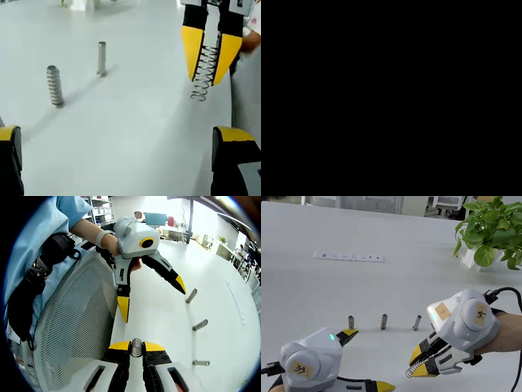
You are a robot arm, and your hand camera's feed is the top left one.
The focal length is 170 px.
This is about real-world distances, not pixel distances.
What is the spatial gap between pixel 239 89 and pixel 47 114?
32.1cm

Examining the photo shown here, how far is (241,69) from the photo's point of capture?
30.3 cm

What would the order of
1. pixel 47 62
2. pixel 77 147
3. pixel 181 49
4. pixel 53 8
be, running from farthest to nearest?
pixel 53 8 > pixel 181 49 > pixel 47 62 > pixel 77 147

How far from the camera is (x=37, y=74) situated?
257mm

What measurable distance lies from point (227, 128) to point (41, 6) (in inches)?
34.23

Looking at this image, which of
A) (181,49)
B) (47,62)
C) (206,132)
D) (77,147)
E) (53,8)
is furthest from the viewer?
(53,8)

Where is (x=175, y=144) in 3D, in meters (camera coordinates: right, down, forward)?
(0.053, 0.057, 0.193)

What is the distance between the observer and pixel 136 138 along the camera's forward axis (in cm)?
19.6

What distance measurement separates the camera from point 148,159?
0.175m

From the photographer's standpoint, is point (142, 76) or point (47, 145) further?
point (142, 76)

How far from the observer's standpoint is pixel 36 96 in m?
0.219

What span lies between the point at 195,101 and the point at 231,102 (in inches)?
2.83

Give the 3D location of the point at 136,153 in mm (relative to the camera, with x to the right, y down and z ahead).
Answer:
(7, 61, 180)

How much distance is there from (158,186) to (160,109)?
0.366ft

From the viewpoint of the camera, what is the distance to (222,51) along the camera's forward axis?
0.132m

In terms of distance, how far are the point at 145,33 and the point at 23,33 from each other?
1.172 feet

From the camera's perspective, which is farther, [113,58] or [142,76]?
[113,58]

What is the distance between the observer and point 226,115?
0.233 m

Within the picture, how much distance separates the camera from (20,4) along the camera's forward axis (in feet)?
2.285

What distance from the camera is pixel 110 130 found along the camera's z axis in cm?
19.9

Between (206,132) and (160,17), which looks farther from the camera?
(160,17)

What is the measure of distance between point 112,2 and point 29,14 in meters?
0.460

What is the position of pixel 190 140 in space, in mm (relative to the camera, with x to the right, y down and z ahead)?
(74, 55, 198)
